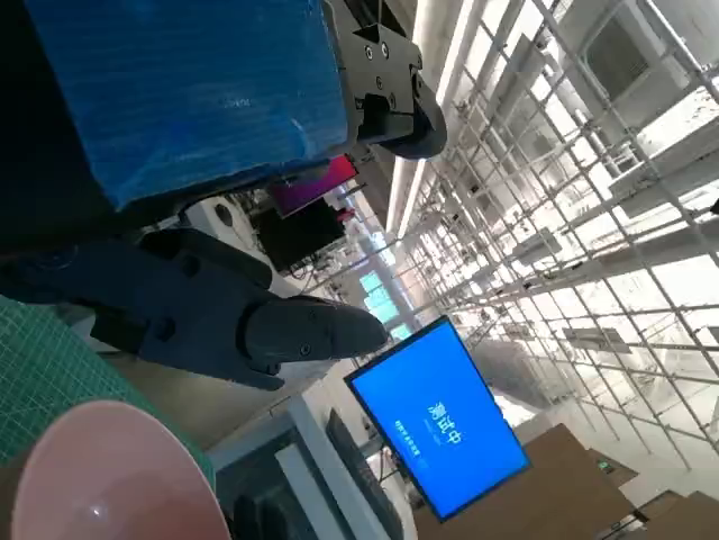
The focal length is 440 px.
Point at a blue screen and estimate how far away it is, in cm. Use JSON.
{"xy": [437, 415], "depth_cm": 121.2}
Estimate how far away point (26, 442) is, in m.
0.33
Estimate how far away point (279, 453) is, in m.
1.06
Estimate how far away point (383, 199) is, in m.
5.45
